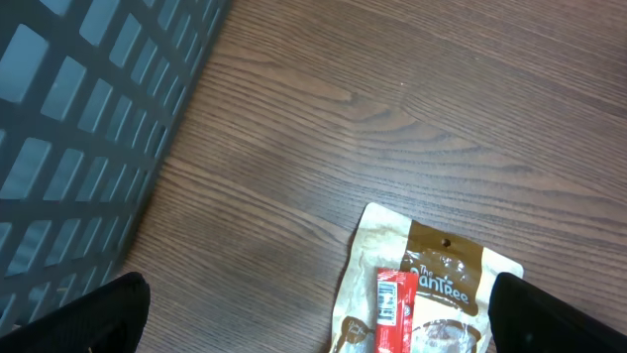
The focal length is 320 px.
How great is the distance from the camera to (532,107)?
31.3 cm

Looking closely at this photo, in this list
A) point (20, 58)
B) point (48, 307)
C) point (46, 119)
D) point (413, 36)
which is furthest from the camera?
point (413, 36)

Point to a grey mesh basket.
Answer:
[86,117]

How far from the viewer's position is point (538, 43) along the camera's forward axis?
32.1 centimetres

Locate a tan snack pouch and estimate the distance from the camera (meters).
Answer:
(432, 281), 0.267 meters

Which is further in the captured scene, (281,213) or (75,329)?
(281,213)

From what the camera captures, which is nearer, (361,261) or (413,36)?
(361,261)

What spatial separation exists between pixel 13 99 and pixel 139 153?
0.11 metres

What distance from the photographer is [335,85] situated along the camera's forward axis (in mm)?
311

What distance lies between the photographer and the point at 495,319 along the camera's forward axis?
8.5cm

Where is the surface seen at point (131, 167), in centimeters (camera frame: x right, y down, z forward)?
(-12.5, -0.6, 21.9)

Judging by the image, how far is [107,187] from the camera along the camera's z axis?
198 mm

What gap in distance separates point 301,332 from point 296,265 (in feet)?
0.19

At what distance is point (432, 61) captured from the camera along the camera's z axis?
316mm

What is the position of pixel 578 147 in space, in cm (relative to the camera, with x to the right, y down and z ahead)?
(25.8, -2.8, 30.9)

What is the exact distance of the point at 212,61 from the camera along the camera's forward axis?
311 mm

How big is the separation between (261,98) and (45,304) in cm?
22.0

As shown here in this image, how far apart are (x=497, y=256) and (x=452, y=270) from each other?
0.171 ft

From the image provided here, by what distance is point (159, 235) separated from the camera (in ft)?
0.95
